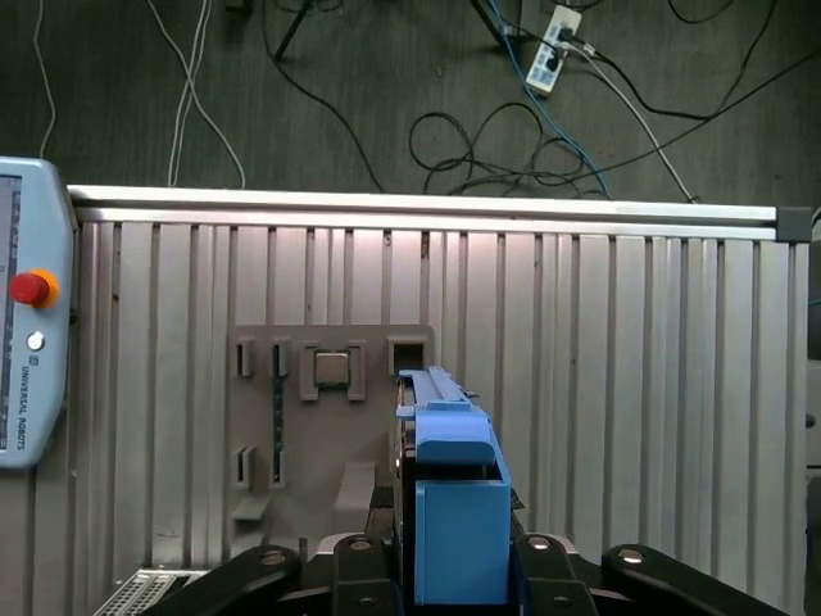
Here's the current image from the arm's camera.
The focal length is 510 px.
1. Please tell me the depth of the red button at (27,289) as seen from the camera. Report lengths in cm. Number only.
46.0
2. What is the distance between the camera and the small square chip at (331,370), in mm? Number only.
510
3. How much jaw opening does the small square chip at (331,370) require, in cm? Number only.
3.2
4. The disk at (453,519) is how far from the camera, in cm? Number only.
11.0
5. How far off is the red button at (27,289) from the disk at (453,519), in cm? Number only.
50.5
